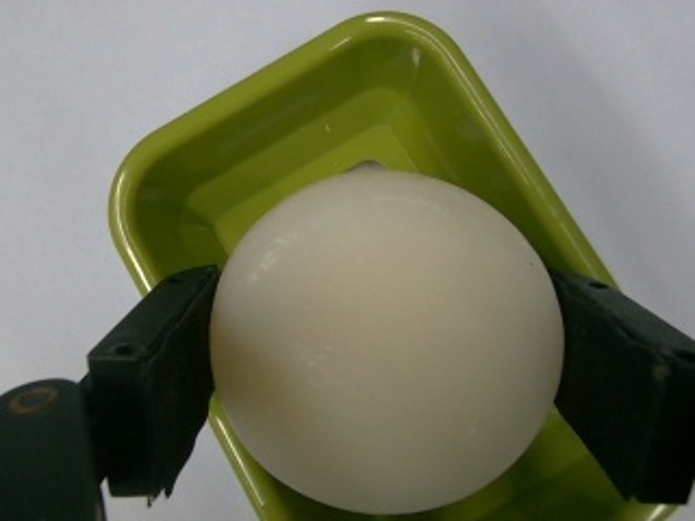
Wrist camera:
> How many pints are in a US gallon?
Eight pints
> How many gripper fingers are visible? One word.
Two
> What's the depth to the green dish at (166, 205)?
11.5 cm
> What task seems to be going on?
Gripping a round object
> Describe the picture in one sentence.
A black gripper holds a smooth, off-white round object over a green rectangular dish on a pale surface.
